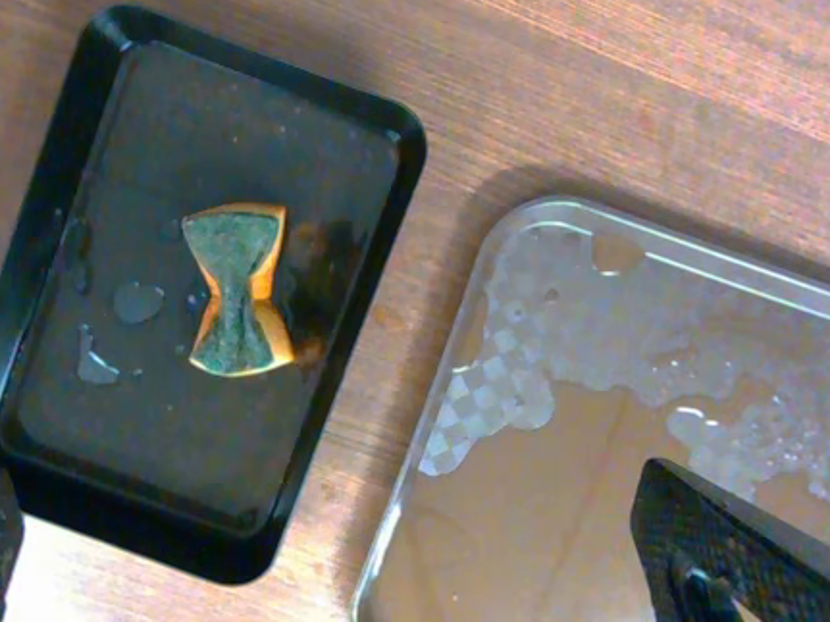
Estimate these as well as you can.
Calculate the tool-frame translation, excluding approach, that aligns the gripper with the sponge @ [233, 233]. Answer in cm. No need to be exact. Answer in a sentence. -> Move the gripper 5 cm to the left and 5 cm down.
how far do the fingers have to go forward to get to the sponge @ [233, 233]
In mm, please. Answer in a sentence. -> The approach depth from the fingertips to the sponge @ [233, 233] is about 235 mm.
